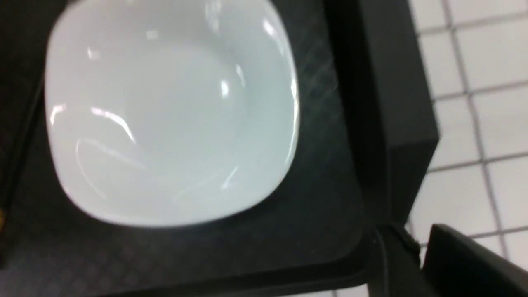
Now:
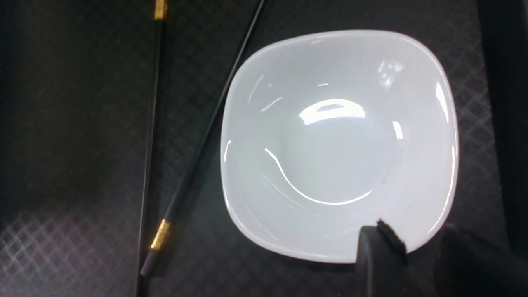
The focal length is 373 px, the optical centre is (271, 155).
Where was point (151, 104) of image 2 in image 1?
out of view
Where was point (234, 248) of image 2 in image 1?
[86, 229]
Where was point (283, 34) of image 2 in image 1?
out of view
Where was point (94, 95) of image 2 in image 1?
out of view
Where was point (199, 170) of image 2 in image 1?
[34, 148]
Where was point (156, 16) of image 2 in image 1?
out of view
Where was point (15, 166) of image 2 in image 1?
out of view
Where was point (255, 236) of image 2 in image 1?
[97, 212]
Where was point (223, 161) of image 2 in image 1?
[51, 132]
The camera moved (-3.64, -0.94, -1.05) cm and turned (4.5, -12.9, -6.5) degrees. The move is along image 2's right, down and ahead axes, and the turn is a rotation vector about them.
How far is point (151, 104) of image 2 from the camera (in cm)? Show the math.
In image 1: out of view, so can't triangulate
Depth by eye ≈ 27.2 cm
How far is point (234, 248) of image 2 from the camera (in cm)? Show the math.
In image 1: (86, 229)
Lens distortion: small
Corrected for the turn = (86, 229) rotated by (-4.5, 12.9, 6.5) degrees = (171, 237)
Disparity in x = 171 - 234 = -63 px
Pixels from centre = 171 - 271 = -100 px
Depth = (focal length * move right - pixels from centre * move ahead) / disparity = (373 * (-3.64) - (-100) * (-1.05)) / (-63) = (-1357.72 - 105) / (-63) = -1462.72 / (-63) = 23.2 cm
